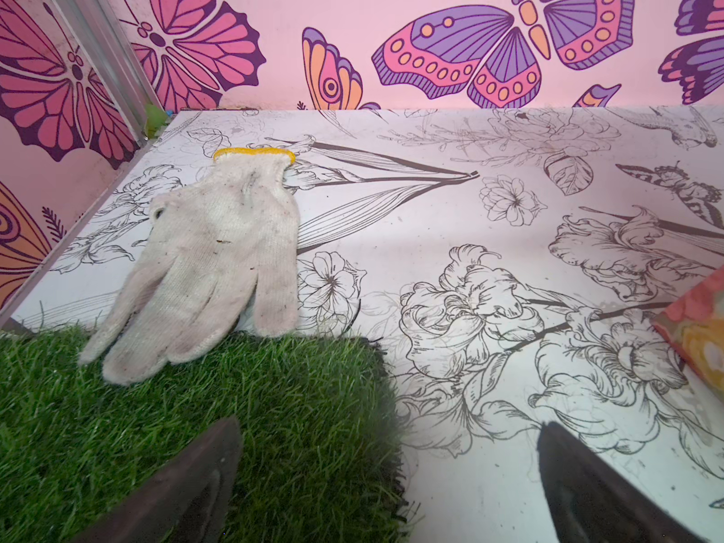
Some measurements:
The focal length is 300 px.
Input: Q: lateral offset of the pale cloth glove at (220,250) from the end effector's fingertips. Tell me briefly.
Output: It's 12.4 cm to the left.
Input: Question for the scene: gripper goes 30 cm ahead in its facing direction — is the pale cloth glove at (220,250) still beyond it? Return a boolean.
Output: false
